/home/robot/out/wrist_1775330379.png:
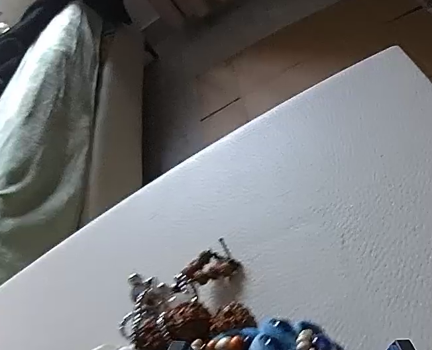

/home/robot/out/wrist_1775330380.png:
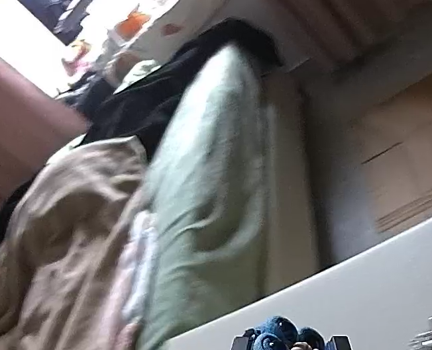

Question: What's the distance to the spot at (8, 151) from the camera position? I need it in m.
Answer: 1.932 m

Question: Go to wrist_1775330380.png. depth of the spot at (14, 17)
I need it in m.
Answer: 2.008 m

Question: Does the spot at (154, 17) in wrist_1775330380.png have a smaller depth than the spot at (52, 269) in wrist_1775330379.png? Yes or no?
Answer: No

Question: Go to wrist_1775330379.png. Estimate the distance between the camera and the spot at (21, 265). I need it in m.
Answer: 0.473 m

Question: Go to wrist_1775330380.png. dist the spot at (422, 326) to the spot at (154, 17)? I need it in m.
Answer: 1.720 m

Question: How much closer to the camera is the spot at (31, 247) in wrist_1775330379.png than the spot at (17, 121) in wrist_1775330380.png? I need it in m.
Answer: 1.305 m

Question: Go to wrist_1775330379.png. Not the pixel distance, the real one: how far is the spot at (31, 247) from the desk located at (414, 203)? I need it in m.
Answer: 0.493 m

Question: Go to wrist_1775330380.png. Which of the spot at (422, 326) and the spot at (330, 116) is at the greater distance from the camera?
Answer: The spot at (330, 116)

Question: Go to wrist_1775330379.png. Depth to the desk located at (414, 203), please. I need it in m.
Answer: 0.148 m

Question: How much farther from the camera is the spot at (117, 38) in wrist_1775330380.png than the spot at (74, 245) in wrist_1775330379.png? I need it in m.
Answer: 1.485 m

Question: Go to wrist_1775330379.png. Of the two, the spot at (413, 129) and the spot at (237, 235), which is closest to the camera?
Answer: The spot at (413, 129)

